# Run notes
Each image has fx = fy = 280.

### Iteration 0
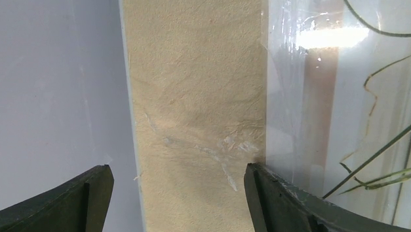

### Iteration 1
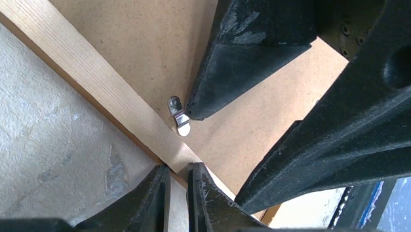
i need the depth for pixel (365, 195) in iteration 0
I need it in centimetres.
About 12.2 centimetres.
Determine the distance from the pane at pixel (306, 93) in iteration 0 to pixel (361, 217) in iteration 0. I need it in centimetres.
My estimate is 5.7 centimetres.
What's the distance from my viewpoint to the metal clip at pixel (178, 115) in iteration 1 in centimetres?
Approximately 14.8 centimetres.
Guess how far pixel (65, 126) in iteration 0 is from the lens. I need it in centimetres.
About 20.9 centimetres.
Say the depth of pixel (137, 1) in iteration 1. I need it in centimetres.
Pixel (137, 1) in iteration 1 sits about 12.7 centimetres away.
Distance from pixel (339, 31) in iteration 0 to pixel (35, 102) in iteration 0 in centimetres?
Straight line: 18.6 centimetres.
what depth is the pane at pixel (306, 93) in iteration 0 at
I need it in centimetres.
The camera is 12.2 centimetres from the pane at pixel (306, 93) in iteration 0.
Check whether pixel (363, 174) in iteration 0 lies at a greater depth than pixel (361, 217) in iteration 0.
Yep
